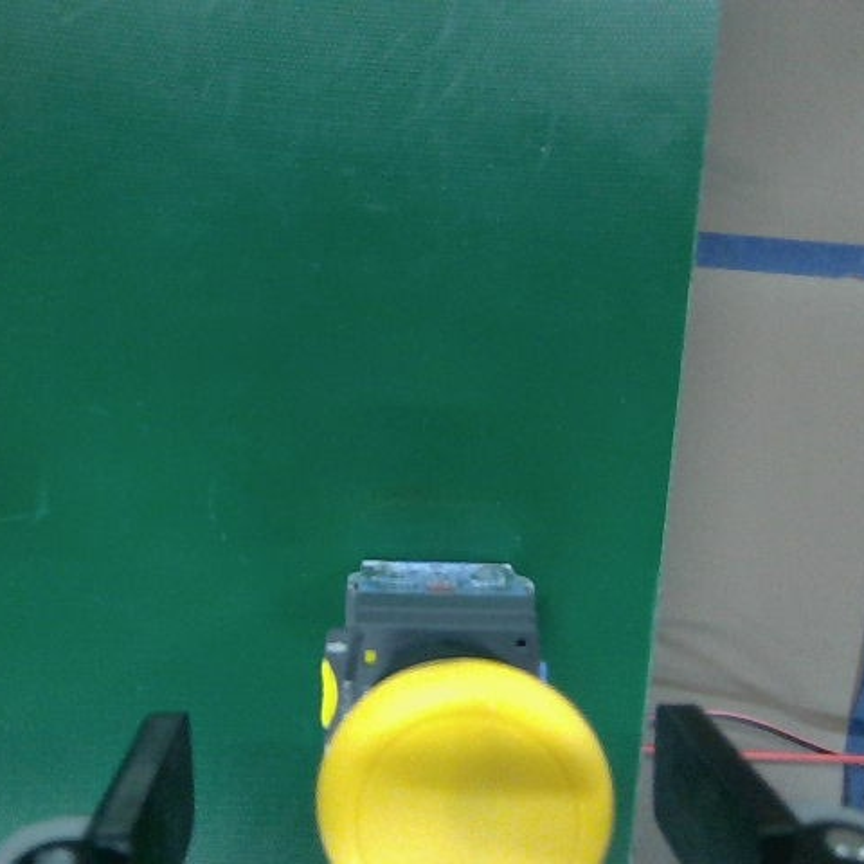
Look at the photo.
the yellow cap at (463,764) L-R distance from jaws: 0.5 cm to the right
